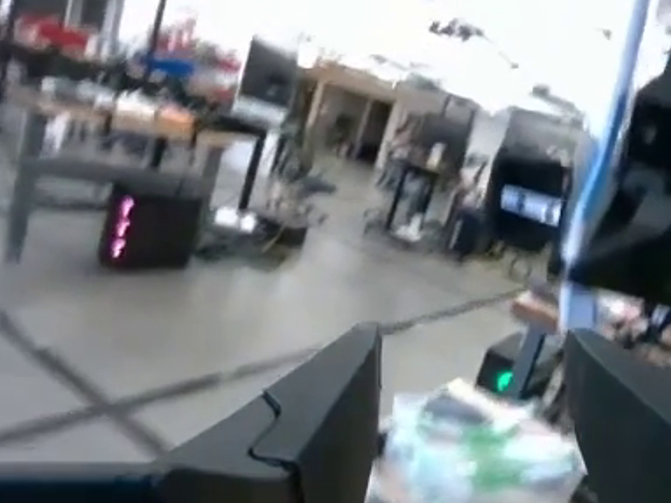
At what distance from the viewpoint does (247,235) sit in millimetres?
4490

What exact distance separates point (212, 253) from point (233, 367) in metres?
1.669

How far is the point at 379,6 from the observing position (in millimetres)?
5234

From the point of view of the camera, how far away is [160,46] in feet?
16.685

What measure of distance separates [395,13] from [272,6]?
1.104 metres

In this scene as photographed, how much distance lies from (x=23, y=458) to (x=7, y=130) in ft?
8.175

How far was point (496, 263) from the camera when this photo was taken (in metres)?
6.118

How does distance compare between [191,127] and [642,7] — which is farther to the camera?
[191,127]

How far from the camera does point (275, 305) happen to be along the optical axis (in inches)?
140.30

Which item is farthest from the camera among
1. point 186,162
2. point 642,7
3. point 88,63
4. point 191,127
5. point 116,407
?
point 186,162

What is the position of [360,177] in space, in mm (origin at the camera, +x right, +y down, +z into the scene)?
(281, -785, 6125)

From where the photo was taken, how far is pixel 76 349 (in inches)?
97.59

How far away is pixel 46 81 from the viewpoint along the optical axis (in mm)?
3341

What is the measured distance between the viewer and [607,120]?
7.63 inches

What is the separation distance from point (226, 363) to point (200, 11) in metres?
3.626

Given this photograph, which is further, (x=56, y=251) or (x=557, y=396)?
(x=56, y=251)

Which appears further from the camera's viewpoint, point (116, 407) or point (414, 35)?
point (414, 35)

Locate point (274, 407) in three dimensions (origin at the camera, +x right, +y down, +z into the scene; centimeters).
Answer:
(-0.8, 2.0, 7.4)

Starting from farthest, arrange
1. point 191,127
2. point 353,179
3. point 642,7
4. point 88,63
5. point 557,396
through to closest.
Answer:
point 353,179, point 88,63, point 191,127, point 557,396, point 642,7

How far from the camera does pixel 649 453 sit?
68 mm

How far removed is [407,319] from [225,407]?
181.0 centimetres

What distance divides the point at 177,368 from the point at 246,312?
836 millimetres

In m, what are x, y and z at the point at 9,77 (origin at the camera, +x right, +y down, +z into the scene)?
(-1.690, -0.911, 3.280)
